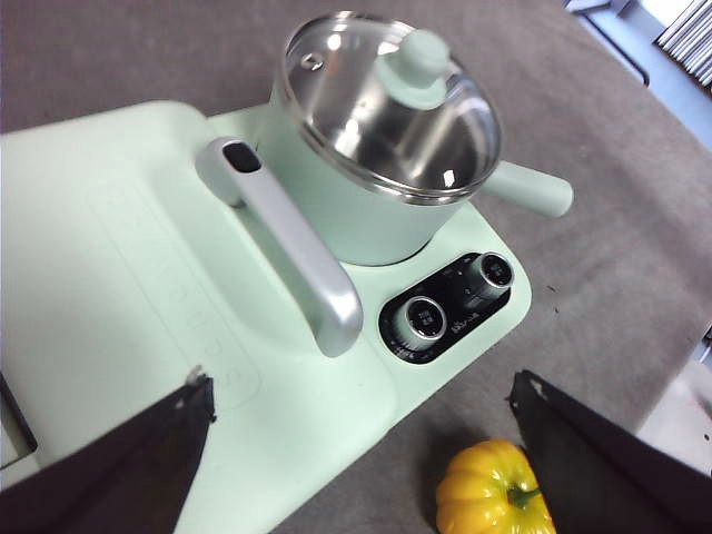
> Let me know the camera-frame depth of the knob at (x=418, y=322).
The camera depth at the knob at (x=418, y=322) is 33.6 cm.
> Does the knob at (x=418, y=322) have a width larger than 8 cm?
no
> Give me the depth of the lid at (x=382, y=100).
The camera is separated from the lid at (x=382, y=100) by 31.1 cm.
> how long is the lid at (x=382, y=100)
The real-world length of the lid at (x=382, y=100) comes to approximately 15.4 cm.
